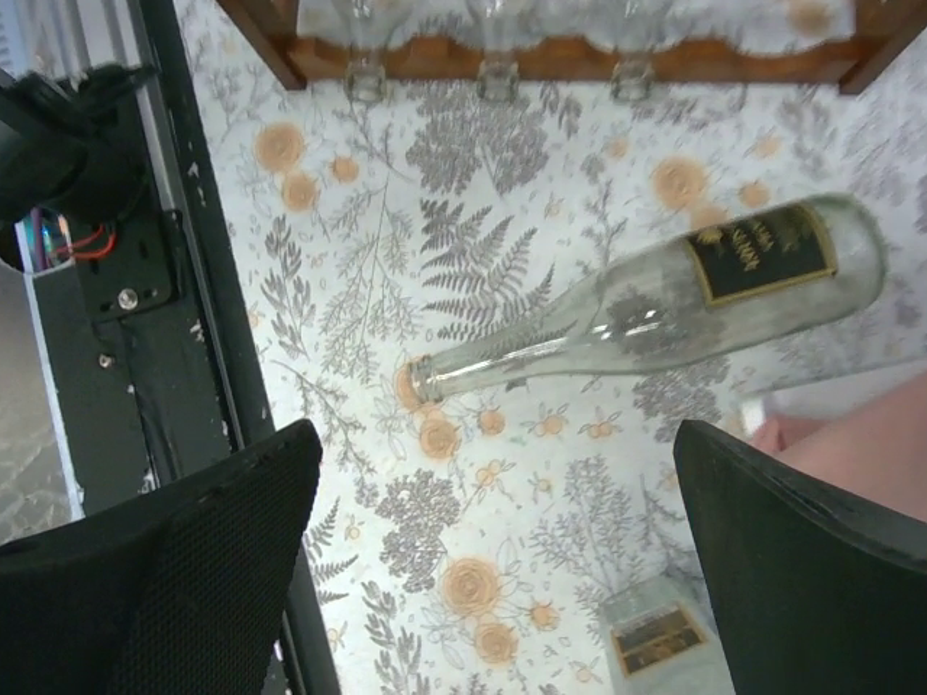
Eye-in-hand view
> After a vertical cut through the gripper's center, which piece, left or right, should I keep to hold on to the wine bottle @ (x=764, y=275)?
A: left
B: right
B
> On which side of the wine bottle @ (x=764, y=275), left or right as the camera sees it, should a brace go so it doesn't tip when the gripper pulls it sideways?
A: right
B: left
B
